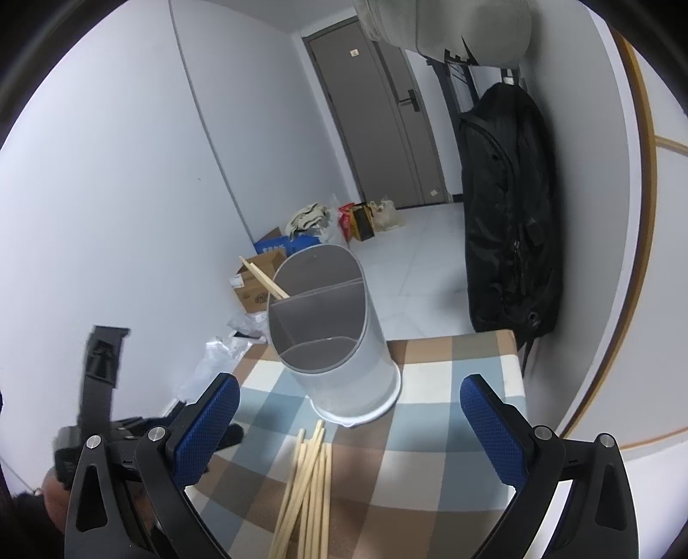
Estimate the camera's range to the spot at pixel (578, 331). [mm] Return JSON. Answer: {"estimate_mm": 261}
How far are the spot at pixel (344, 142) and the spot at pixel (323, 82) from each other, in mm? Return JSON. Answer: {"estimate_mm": 676}
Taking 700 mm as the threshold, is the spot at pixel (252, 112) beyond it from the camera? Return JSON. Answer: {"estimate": true}
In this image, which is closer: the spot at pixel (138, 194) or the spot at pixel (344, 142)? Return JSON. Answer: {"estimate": "spot at pixel (138, 194)"}
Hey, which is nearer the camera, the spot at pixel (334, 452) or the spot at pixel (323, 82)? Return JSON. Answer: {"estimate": "spot at pixel (334, 452)"}
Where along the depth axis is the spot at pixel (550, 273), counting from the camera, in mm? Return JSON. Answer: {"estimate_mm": 312}
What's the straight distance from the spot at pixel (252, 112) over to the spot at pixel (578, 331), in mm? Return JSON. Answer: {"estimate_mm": 1913}
